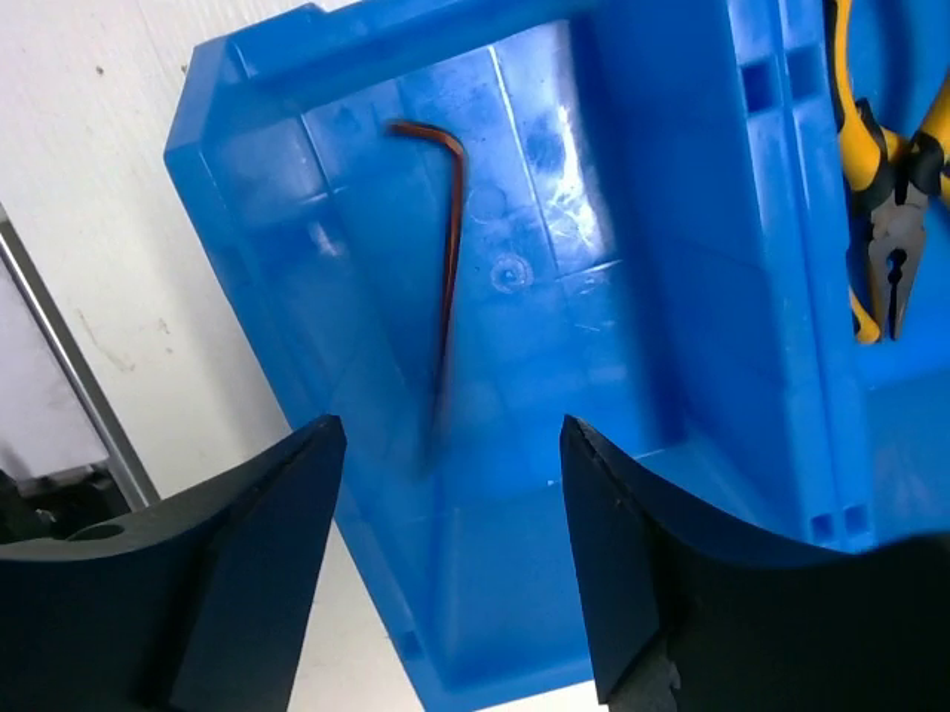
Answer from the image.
State whether the blue bin at <650, 289> appears left or right of the gripper. Reply in plain English.
=> In this image, the blue bin at <650, 289> sits on the gripper's right.
Looking at the image, how far left or right of the fingertips is the pliers at <892, 193> in centimetres? Reply in plain English.
=> The lateral offset of the pliers at <892, 193> from the gripper fingertips is 17.4 cm right.
How far ahead along the tool axis is the blue bin at <650, 289> from the TCP in centimetres? Reply in plain English.
=> The forward distance from the fingertips along the tool axis to the blue bin at <650, 289> is 11.2 cm.
What forward advance puts the fingertips level with the pliers at <892, 193> in centimetres? Reply in plain English.
=> Counting only the direction the gripper points, the pliers at <892, 193> are ahead of the jaw tips by 12.0 cm.
